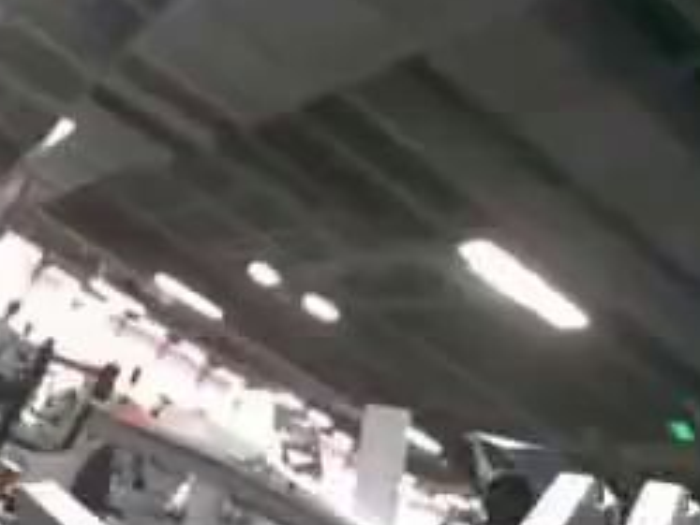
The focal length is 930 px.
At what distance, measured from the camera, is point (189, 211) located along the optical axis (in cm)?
907.7

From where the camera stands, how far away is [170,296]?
8522 mm

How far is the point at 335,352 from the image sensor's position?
9092mm

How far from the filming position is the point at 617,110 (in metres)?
4.939

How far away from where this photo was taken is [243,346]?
28.050ft
